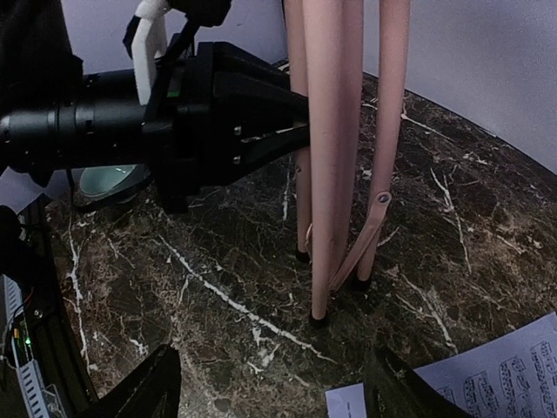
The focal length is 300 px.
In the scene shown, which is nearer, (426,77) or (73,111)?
(73,111)

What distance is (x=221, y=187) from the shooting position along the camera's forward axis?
43.2cm

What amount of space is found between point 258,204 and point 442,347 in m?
0.288

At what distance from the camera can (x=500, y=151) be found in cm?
39.1

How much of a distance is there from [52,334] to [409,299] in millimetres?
459

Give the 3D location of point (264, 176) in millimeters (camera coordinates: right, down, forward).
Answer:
(-9, -49, 432)

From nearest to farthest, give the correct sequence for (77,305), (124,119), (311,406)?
(124,119) < (311,406) < (77,305)

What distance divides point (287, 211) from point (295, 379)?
20.7 cm

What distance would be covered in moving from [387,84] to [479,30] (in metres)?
0.435

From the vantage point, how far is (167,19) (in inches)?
19.41

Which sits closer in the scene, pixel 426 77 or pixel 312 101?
pixel 312 101

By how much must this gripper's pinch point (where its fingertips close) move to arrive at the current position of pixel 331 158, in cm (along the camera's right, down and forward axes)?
(2.6, -7.4, 3.1)

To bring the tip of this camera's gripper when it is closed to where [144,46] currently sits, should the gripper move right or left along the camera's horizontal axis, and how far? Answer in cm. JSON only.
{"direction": "left", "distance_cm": 5.2}

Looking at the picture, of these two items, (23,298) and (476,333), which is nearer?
(476,333)

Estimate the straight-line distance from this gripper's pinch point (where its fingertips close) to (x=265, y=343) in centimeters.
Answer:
21.0

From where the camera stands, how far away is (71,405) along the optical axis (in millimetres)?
251

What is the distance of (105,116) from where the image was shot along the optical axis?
12.9 cm

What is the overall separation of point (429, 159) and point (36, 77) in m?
0.463

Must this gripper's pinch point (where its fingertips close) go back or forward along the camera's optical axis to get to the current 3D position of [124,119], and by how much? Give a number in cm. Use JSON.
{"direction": "forward", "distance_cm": 3.8}

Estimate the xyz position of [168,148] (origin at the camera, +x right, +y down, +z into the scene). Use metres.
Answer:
(-0.043, -0.026, 0.119)

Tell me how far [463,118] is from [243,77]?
0.528 m

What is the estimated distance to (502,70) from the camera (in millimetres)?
355

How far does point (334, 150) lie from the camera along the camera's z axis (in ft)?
0.401

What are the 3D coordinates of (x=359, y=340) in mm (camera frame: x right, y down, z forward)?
(90, 131, 272)

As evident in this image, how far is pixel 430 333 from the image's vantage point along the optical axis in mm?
260

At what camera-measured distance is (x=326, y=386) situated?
24.9 centimetres

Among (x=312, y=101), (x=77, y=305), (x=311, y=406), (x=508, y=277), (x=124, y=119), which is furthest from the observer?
(x=77, y=305)
